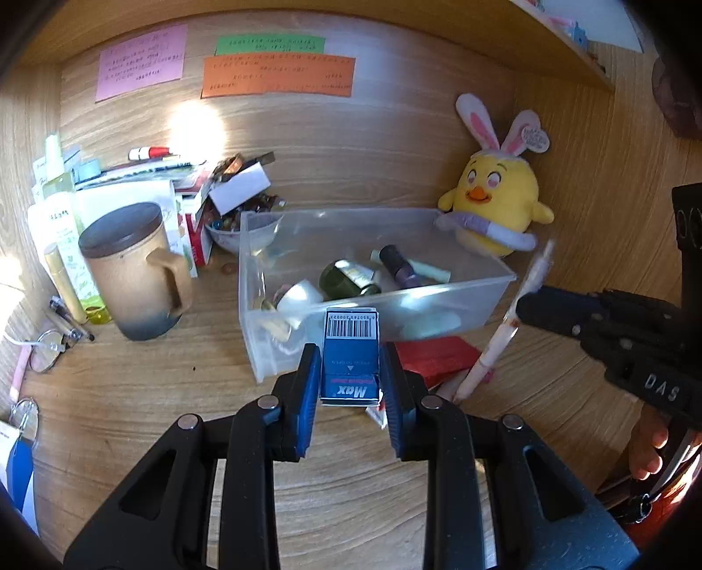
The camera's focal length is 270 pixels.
the lidded brown mug near (x=132, y=272) observed depth = 17 centimetres
z offset the yellow chick plush near (x=495, y=206) from the small blue box near (x=350, y=355) = 22 centimetres
dist the lidded brown mug near (x=132, y=272) to the yellow chick plush near (x=495, y=206) = 44 centimetres
